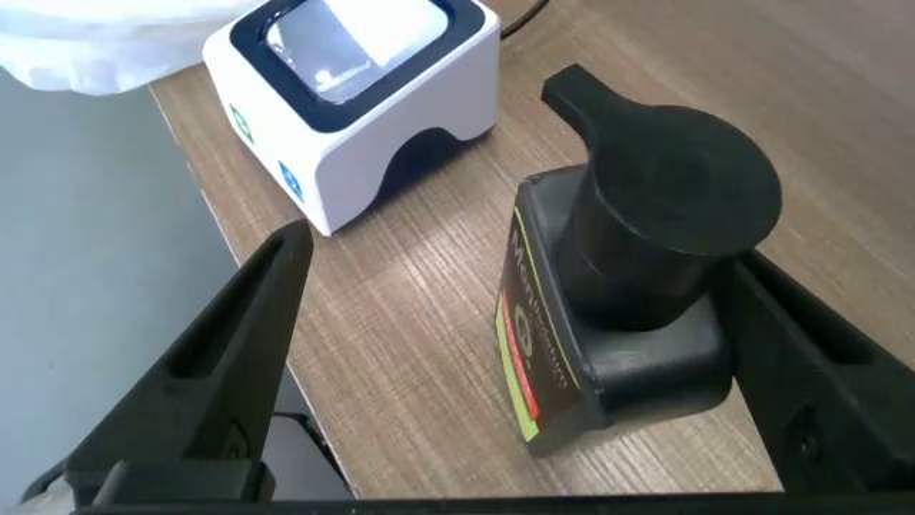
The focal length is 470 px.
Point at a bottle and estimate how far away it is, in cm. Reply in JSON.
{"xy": [634, 222], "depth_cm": 7.4}
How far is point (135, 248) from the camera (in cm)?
104.9
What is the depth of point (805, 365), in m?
0.076
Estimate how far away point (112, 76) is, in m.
0.266
